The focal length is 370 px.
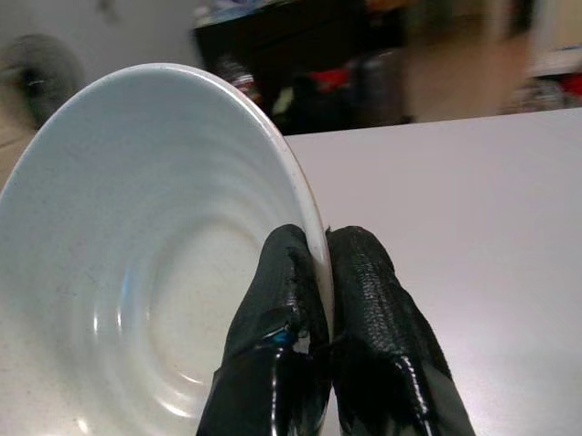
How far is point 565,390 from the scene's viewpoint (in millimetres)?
194

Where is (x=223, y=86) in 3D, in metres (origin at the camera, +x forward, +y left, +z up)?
(0.096, 0.017, 0.034)

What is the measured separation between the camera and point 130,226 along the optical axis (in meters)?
0.155

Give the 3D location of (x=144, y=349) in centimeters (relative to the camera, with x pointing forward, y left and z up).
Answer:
(15.2, 6.0, -5.4)

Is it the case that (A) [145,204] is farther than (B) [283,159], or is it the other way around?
(A) [145,204]

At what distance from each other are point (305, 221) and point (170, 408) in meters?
0.106

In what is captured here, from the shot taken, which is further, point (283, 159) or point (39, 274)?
point (39, 274)

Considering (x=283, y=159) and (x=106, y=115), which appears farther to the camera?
(x=106, y=115)

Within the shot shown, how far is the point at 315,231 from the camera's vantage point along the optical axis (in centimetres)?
7.9

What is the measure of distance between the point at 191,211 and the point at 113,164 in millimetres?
35

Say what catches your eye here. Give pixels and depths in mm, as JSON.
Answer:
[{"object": "bowl", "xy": [136, 263], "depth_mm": 157}]

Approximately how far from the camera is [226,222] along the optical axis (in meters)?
0.139

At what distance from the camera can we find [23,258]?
14.6 centimetres

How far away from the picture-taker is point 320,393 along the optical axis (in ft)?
0.215

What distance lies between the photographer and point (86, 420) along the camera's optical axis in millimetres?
143

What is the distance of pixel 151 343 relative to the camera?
0.152 m

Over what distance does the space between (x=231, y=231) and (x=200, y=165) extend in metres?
0.027

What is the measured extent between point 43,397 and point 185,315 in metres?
0.063
